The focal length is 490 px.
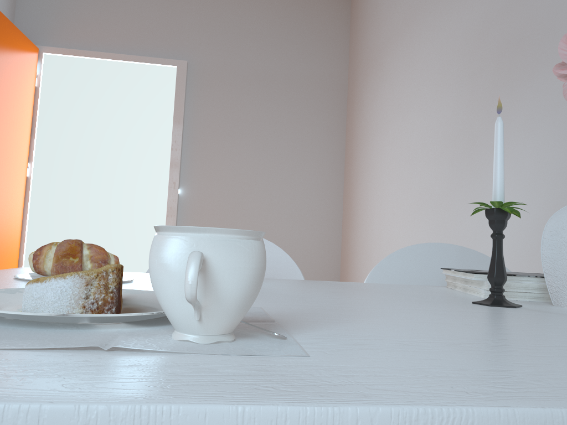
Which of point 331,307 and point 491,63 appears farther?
point 491,63

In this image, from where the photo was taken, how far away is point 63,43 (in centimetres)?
320

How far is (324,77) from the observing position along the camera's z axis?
3.43 metres

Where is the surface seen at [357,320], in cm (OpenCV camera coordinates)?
(8, 10, 44)

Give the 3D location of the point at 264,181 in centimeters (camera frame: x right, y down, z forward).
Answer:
(-3, -17, 331)

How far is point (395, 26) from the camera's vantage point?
261 centimetres

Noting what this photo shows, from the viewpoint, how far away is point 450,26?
78.7 inches

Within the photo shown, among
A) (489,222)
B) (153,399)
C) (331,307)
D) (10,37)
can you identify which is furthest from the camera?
(10,37)

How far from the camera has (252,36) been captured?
11.1ft

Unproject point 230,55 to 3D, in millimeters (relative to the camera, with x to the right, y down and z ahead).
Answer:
(-261, -1038, 3349)

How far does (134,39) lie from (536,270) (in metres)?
2.81

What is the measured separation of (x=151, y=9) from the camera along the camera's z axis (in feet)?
10.8

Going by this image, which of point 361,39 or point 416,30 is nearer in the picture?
point 416,30

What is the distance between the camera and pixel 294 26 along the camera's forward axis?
3428mm

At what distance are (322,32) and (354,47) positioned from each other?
266 millimetres

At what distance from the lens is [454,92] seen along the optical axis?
6.34ft

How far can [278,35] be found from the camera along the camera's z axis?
3.41m

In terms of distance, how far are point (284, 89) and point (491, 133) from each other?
1.92m

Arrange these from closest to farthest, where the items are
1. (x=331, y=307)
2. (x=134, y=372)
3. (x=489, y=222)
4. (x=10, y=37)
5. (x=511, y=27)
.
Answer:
(x=134, y=372), (x=331, y=307), (x=489, y=222), (x=511, y=27), (x=10, y=37)

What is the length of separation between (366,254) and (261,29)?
67.8 inches

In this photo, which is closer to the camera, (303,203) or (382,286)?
(382,286)

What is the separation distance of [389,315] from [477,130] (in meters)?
1.46

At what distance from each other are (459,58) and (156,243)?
74.8 inches
